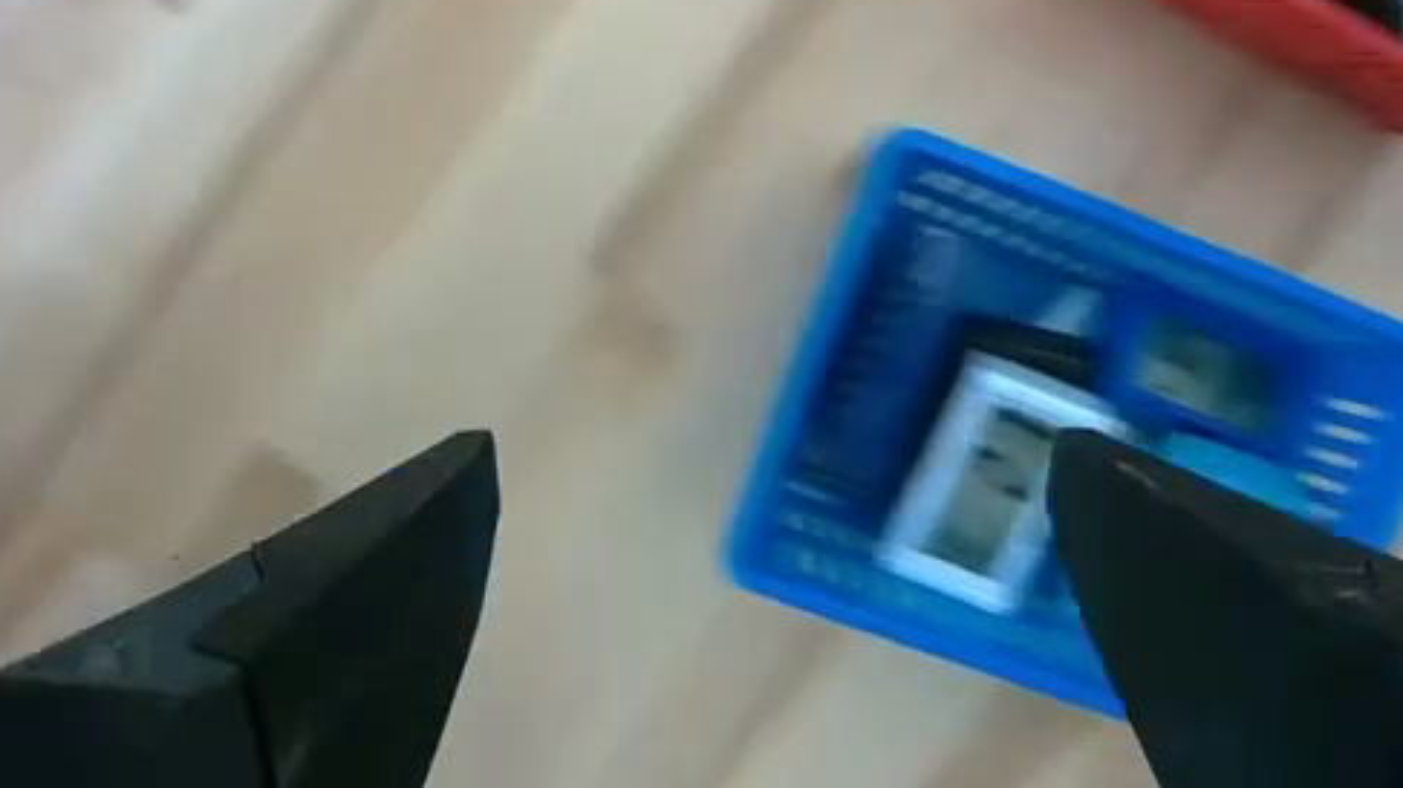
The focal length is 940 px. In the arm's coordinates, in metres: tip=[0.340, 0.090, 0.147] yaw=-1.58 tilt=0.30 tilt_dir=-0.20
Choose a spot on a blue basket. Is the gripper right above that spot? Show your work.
Blue basket: at (1369, 370)
Spot straight below the gripper: (699, 341)
Offset right in the picture ≈ 0.170 m
Offset up in the picture ≈ -0.004 m
Picture right, in the arm's axes = (cos(yaw), sin(yaw)) = (cos(-1.58), sin(-1.58)) = (-0.009, -1.000)
Picture up, in the arm's axes = (-sin(yaw), cos(yaw)) = (1.000, -0.009)
Move = offset right × picture right + offset up × picture up = 0.170 × (-0.009, -1.000) + (-0.004) × (1.000, -0.009) = (-0.006, -0.170) m
Target = tip + move = (0.340, 0.090) + (-0.006, -0.170) = (0.334, -0.080) m
Distance to move = √((-0.006)² + (-0.170)²) = 0.170 m
Lined up (within 0.02 m)? 0.170 ≥ 0.02, so no
